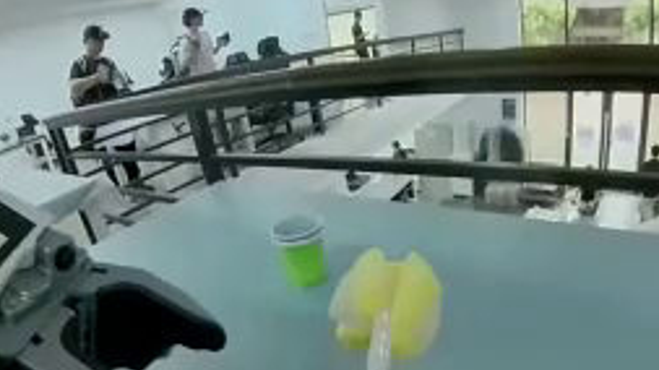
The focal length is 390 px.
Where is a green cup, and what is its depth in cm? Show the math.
Position in the image: (298, 238)
Edges: (294, 214), (303, 284)
Apparent size = √((303 − 294)² + (284 − 214)²) = 71 px
True size ≈ 10.0 cm
Depth = focal length × true size ÷ apparent size = 390 × 10.0 ÷ 71 = 54.9 cm
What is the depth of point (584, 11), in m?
5.63
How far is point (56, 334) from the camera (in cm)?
18.8
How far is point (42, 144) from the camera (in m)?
4.60
